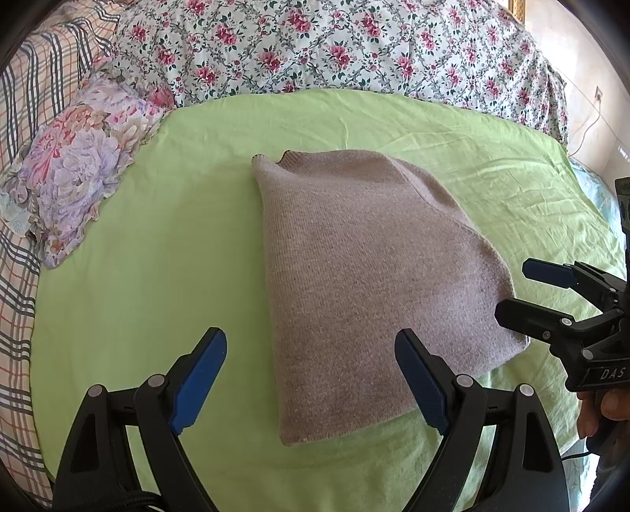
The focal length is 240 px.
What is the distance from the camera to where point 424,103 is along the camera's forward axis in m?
0.41

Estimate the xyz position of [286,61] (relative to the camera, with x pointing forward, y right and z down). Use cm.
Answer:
(35.6, -4.9, -40.3)

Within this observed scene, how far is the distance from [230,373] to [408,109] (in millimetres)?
550

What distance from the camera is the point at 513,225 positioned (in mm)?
277

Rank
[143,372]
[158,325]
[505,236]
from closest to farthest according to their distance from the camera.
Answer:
1. [143,372]
2. [158,325]
3. [505,236]

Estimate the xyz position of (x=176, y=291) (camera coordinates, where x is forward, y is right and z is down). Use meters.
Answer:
(0.223, -0.138, 0.027)

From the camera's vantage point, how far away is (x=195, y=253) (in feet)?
0.82

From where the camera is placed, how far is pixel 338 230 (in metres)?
0.20

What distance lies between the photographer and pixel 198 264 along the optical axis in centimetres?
24.4

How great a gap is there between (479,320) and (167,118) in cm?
63.7

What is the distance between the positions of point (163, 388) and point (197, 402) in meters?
0.01

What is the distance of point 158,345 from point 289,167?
0.27m

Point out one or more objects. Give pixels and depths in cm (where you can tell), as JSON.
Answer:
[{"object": "floral quilt", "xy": [335, 47]}, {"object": "purple-flowered pillow", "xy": [79, 165]}, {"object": "pinkish-beige knit sweater", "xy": [365, 276], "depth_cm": 17.4}, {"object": "cable", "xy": [586, 131]}, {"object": "light green sheet", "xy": [158, 276], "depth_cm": 23.3}]

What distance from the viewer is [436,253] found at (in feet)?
0.63

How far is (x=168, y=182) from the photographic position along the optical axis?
32.3cm

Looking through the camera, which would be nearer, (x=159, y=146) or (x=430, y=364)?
(x=430, y=364)

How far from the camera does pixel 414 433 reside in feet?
0.49

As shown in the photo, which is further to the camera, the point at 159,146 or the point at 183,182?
the point at 159,146
